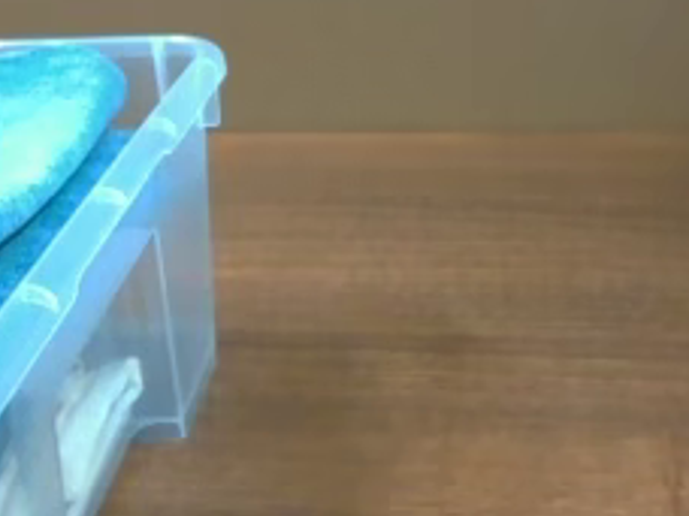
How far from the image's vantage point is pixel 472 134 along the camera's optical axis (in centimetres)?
61.1

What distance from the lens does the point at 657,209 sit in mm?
511

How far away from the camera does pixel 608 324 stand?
0.431 meters

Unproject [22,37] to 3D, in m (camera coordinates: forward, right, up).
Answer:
(0.629, -0.202, 0.141)

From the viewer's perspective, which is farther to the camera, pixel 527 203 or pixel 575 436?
pixel 527 203

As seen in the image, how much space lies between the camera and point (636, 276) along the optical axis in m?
0.459

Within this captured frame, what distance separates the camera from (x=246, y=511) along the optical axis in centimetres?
35.7

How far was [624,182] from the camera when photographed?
0.541 meters

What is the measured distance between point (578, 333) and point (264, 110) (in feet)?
0.950

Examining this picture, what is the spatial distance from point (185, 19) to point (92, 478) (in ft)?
1.122

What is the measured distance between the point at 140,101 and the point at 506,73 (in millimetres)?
280

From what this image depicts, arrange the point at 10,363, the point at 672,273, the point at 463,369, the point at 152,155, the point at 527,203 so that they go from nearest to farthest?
the point at 10,363
the point at 152,155
the point at 463,369
the point at 672,273
the point at 527,203

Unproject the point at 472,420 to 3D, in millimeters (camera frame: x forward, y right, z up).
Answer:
(385, 51, -62)

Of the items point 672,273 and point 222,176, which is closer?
point 672,273

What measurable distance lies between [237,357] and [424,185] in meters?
0.173

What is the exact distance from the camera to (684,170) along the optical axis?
1.804 feet

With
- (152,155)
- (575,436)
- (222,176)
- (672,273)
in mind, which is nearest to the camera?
(152,155)

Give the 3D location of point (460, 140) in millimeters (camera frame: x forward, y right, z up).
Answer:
(603, 74, 74)

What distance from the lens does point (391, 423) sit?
38.8cm

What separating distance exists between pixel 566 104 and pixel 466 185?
0.106 m

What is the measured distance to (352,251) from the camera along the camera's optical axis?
1.637ft

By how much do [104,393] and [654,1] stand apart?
39.2 centimetres
